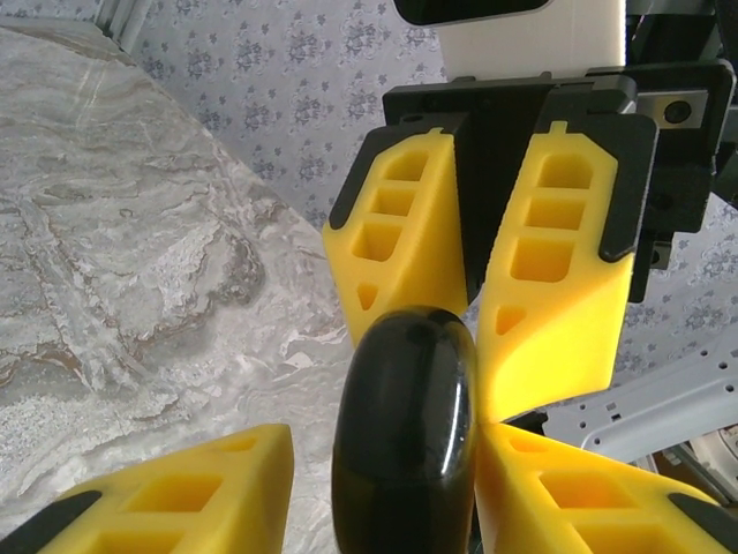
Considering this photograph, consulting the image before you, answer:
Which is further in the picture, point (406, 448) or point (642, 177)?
point (642, 177)

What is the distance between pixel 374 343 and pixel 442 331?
0.037 ft

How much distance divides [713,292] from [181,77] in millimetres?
871

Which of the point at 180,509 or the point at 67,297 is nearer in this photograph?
the point at 180,509

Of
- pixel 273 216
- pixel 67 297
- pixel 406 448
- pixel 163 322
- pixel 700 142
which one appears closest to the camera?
pixel 406 448

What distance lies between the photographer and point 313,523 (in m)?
0.385

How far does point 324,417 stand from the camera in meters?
0.465

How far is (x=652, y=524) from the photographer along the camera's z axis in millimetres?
55

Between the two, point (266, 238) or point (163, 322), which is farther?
point (266, 238)

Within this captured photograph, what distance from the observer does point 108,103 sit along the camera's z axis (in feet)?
1.796

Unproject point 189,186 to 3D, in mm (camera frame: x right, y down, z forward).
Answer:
(-225, -111, 549)

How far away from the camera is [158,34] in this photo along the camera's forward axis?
0.693 metres

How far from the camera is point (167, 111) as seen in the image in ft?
2.020

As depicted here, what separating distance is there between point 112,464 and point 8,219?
0.737 feet

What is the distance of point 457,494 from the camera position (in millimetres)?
62

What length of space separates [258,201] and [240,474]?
0.592 meters

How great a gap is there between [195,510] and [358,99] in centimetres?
65.9

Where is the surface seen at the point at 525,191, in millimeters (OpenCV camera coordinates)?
(32, -19, 97)

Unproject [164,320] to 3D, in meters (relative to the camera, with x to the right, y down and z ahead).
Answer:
(-0.192, 0.039, 0.412)

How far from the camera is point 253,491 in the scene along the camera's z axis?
2.62 inches

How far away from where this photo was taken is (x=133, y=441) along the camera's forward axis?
1.084ft

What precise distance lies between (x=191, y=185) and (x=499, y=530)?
0.564m

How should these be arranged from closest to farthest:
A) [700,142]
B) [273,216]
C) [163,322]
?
[700,142] → [163,322] → [273,216]
